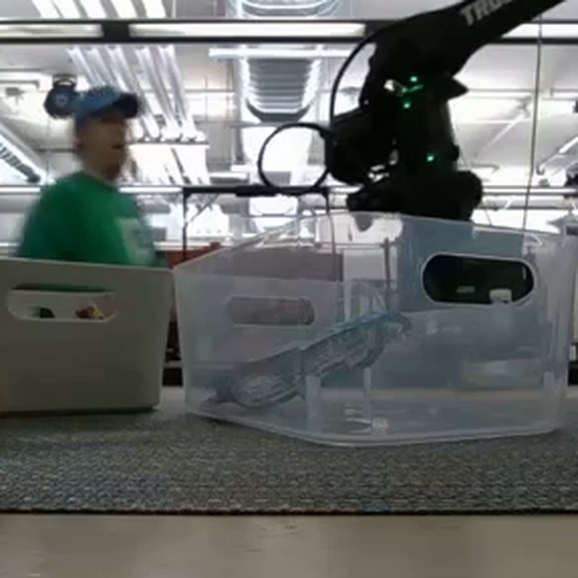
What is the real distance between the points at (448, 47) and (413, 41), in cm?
3.4
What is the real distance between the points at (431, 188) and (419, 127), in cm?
10.4
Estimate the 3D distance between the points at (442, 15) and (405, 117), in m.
0.102
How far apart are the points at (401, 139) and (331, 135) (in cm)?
8.8
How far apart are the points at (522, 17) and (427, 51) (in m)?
0.088
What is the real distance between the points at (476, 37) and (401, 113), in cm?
9.7
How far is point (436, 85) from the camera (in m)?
0.634
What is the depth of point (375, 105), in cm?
68.5
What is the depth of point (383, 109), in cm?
67.4
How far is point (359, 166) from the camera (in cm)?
69.6
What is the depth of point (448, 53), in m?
0.636
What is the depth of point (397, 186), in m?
0.627
